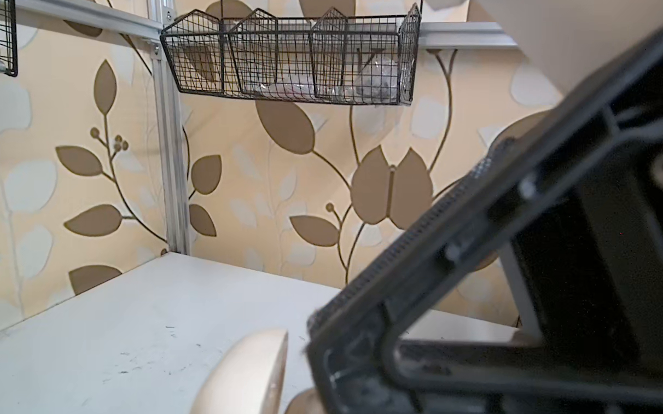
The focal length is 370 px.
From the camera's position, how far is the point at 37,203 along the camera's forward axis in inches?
22.15

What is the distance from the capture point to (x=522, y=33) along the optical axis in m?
0.111

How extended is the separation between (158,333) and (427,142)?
51.1 cm

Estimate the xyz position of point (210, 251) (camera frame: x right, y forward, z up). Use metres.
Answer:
(-0.282, 0.848, -0.100)

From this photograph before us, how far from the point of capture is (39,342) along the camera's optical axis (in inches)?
18.66

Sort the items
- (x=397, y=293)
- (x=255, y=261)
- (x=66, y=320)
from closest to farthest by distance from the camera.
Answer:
(x=397, y=293) → (x=66, y=320) → (x=255, y=261)

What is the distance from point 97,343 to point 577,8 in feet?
1.910

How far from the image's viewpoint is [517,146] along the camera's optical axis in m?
0.066

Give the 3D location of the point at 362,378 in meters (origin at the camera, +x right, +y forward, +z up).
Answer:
(0.006, 0.064, -0.029)

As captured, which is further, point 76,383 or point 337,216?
point 337,216

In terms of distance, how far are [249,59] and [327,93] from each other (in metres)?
0.198

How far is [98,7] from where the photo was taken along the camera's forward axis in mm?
606

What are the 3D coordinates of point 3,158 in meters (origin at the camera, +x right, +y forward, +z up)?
(-0.457, 0.518, 0.060)

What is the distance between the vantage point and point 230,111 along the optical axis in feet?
2.491

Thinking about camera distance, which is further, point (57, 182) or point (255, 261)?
point (255, 261)

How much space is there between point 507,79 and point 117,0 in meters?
0.668

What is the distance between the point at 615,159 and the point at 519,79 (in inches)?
23.38

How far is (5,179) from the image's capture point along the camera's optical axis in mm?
522

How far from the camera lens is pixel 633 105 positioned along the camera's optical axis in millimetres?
63

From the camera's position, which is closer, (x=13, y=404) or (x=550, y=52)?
(x=550, y=52)

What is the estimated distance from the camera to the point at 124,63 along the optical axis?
2.274 feet

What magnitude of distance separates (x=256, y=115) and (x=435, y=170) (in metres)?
0.359

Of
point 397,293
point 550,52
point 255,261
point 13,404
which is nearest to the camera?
point 397,293
